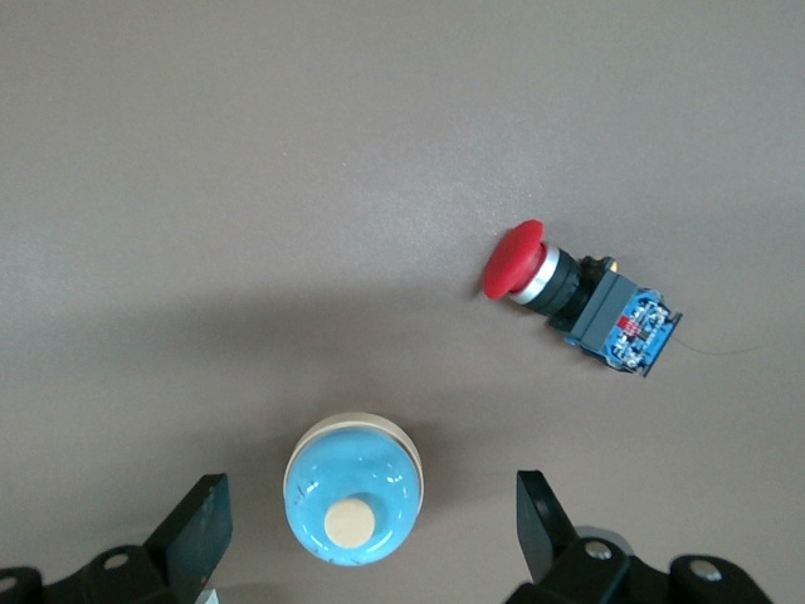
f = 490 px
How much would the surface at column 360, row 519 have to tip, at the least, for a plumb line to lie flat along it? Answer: About 82°.
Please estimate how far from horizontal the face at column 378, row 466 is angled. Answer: About 40°.
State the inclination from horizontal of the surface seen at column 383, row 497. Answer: About 26°.
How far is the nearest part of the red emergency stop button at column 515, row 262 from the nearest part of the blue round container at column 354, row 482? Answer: About 7 cm.
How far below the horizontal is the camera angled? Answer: About 85°.
